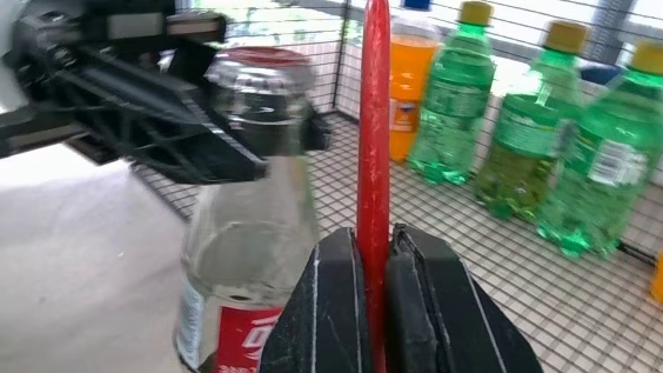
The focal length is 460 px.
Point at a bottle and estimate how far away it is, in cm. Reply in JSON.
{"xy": [627, 124], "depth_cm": 30.3}
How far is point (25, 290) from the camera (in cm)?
28.3
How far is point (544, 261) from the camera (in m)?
0.356
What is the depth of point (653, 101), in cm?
30.2
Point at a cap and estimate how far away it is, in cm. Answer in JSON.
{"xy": [653, 58], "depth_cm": 29.7}
